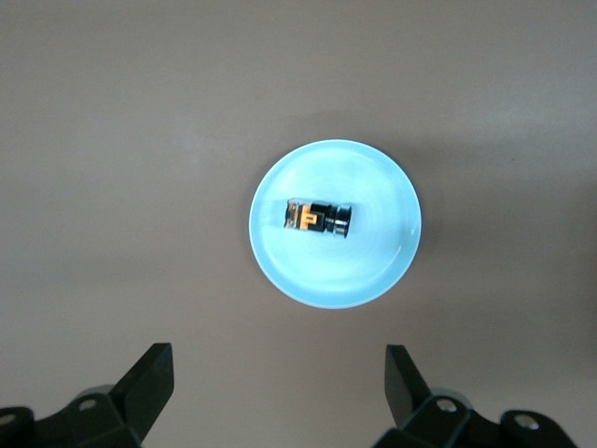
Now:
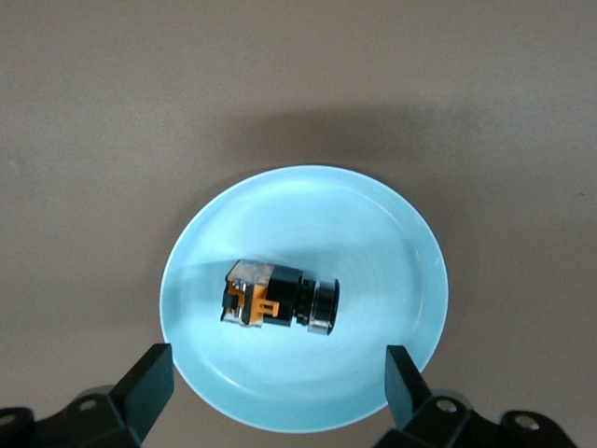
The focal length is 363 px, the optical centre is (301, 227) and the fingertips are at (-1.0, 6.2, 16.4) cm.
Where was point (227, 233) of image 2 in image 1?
[288, 181]
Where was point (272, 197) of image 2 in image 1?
[314, 159]
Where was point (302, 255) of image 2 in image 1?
[331, 195]
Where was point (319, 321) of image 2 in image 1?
[339, 228]
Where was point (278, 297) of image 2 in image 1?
[316, 211]
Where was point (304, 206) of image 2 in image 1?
[333, 165]
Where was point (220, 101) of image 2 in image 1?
[285, 105]
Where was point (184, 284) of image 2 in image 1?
[262, 210]
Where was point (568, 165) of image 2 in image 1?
[503, 140]
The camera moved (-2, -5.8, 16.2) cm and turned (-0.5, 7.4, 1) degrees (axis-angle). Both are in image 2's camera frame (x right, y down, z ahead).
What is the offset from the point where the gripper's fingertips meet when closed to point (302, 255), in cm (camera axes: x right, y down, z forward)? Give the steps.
Same point in image 1: (331, 195)
Lens distortion: small
With the camera's turn undone = (331, 195) rotated by (0.5, -7.4, -1) degrees = (283, 192)
Shift in y = 192 - 255 = -63 px
Pixels from centre = 192 - 227 = -35 px
Depth = (focal length * move down - pixels from centre * move ahead) / shift = (363 * (-5.8) - (-35) * 16.2) / (-63) = (-2105.4 - (-567)) / (-63) = -1538.4 / (-63) = 24.4 cm
Right of the camera = (x - centre x) * depth / focal length = (302 - 301) * 24.4 / 363 = 0.1 cm
Down from the camera = (y - centre y) * depth / focal length = (255 - 227) * 24.4 / 363 = 1.9 cm
Offset = (right, down, depth) - fingertips = (0.1, 1.9, 24.4) - (-1.0, 6.2, 16.4) = (1.1, -4.3, 8.0) cm
Between the fingers? no
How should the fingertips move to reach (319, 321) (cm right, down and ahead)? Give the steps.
Same point in image 1: (339, 228)
Lens distortion: small
With the camera's turn undone = (339, 228) rotated by (0.5, -7.4, -1) degrees = (292, 225)
Shift in y = 225 - 321 = -96 px
Pixels from centre = 225 - 227 = -2 px
Depth = (focal length * move down - pixels from centre * move ahead) / shift = (363 * (-5.8) - (-2) * 16.2) / (-96) = (-2105.4 - (-32.4)) / (-96) = -2073 / (-96) = 21.6 cm
Right of the camera = (x - centre x) * depth / focal length = (319 - 301) * 21.6 / 363 = 1.1 cm
Down from the camera = (y - centre y) * depth / focal length = (321 - 227) * 21.6 / 363 = 5.6 cm
Offset = (right, down, depth) - fingertips = (1.1, 5.6, 21.6) - (-1.0, 6.2, 16.4) = (2.1, -0.6, 5.2) cm
Between the fingers? no
